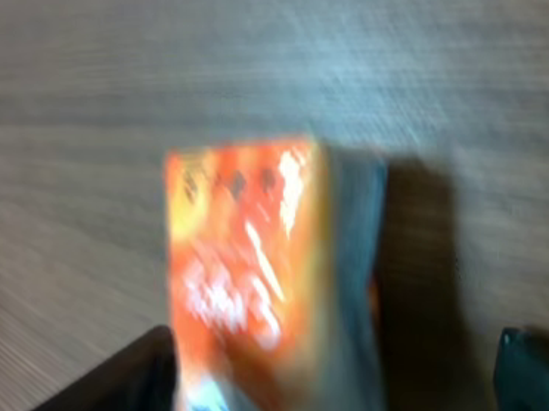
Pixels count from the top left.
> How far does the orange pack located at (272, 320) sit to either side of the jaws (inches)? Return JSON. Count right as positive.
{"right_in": -0.5}
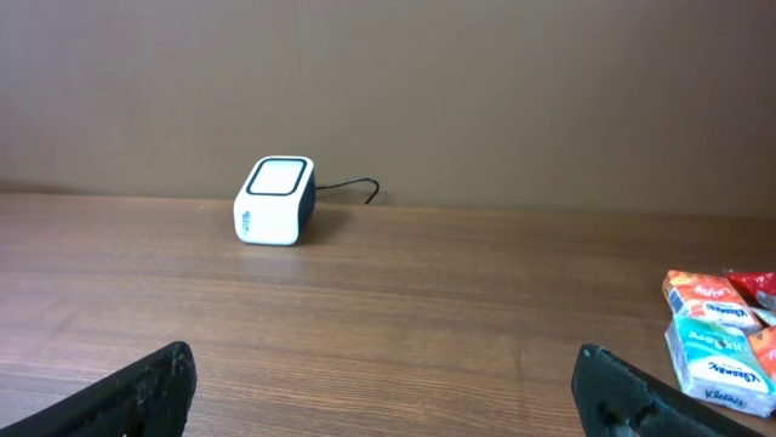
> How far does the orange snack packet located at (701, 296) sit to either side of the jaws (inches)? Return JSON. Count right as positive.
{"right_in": 11.6}
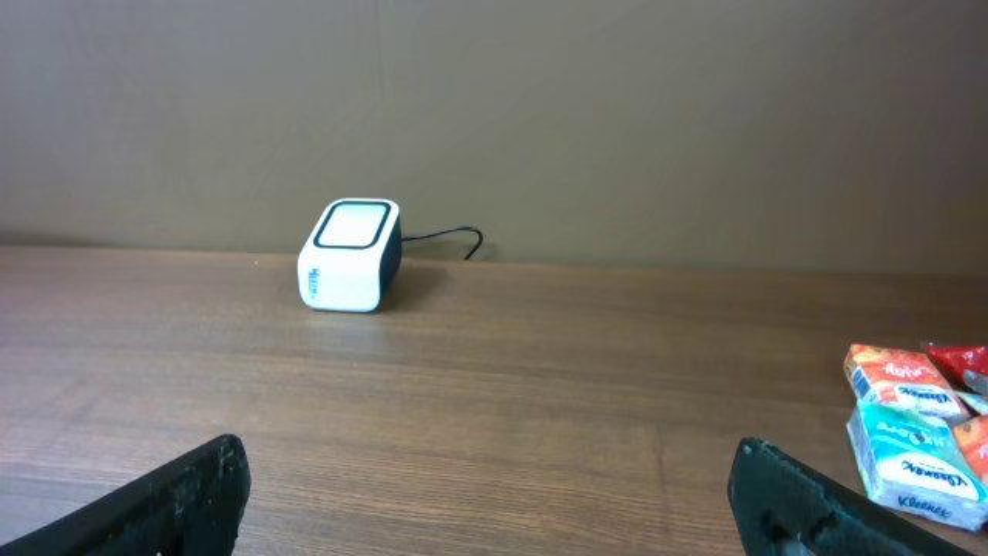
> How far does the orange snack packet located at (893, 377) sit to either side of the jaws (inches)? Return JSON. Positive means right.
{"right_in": 11.6}
